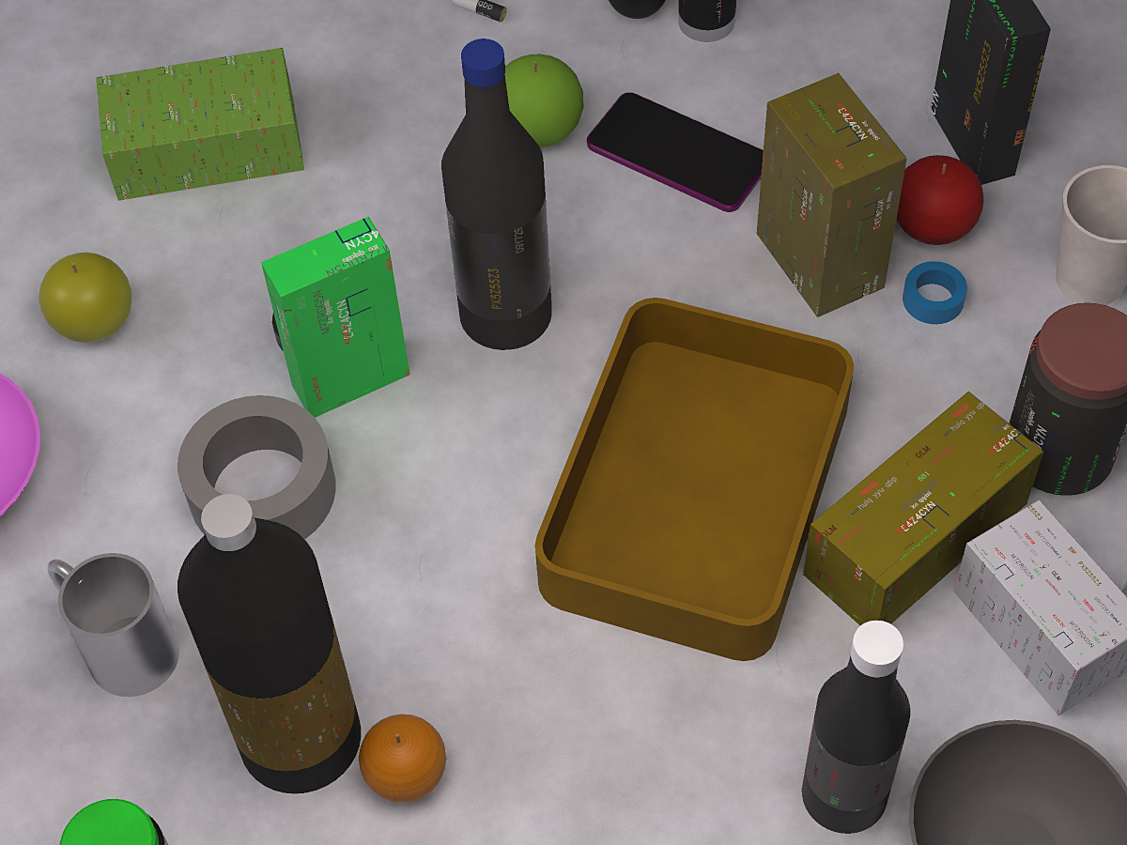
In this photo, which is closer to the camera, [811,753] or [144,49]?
[811,753]

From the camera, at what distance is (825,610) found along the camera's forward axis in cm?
148.3

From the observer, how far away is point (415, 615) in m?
1.490

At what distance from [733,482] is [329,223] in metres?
0.423

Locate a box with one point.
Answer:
(828, 193)

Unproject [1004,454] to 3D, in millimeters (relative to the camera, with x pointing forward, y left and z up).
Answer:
(1462, -322, -24)

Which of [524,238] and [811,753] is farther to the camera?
[524,238]

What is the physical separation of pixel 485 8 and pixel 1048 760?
850 millimetres

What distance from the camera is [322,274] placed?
146.3cm

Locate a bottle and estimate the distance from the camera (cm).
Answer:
[496, 211], 147.4 cm

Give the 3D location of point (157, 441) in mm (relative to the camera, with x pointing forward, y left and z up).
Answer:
(1582, 321, -15)

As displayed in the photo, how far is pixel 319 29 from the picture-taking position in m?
1.824

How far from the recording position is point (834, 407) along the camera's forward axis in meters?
1.578

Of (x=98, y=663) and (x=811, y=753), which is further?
(x=98, y=663)

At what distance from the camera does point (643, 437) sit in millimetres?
1568

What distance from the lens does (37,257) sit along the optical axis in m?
1.688

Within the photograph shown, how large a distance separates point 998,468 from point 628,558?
281mm

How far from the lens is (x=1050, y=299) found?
5.356 ft

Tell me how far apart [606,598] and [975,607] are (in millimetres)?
271
